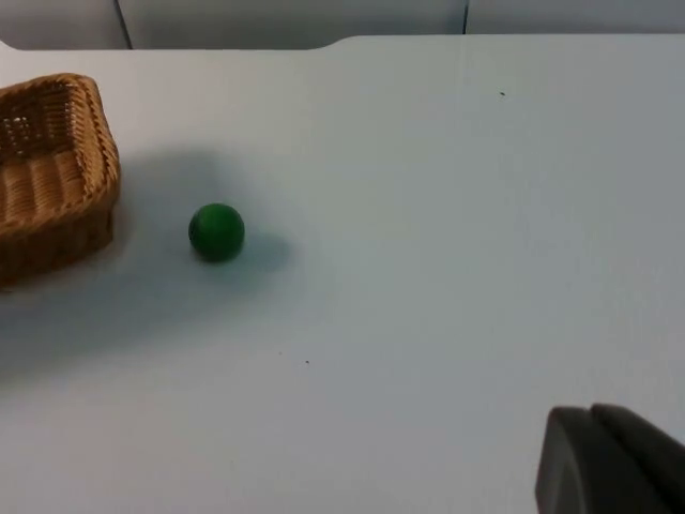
[request] What distance is the ball near x=216, y=232 from the camera at?
A) 50.6 centimeters
B) 27.9 centimeters
C) 15.3 centimeters
[reply] A) 50.6 centimeters
[request] What is the distance between the camera and the spot at pixel x=521, y=209?
A) 36.9 centimeters
B) 55.8 centimeters
C) 84.6 centimeters
D) 128.2 centimeters
[reply] B) 55.8 centimeters
[request] Guess how far the spot at pixel x=169, y=110 is from the lens.
A) 45.5 centimeters
B) 67.2 centimeters
[reply] B) 67.2 centimeters
[request] How far is the spot at pixel x=239, y=214 from me, looking through this camera?
A) 79.7 centimeters
B) 52.5 centimeters
[reply] B) 52.5 centimeters
[request] Would you say the spot at pixel x=167, y=59 lies more than 200 centimeters from where the camera is?
A) No
B) Yes
[reply] A) No
[request] How far off is the ball near x=216, y=232 from the spot at pixel x=521, y=209?
A) 25.7 centimeters
B) 7.9 centimeters
C) 14.2 centimeters
[reply] A) 25.7 centimeters
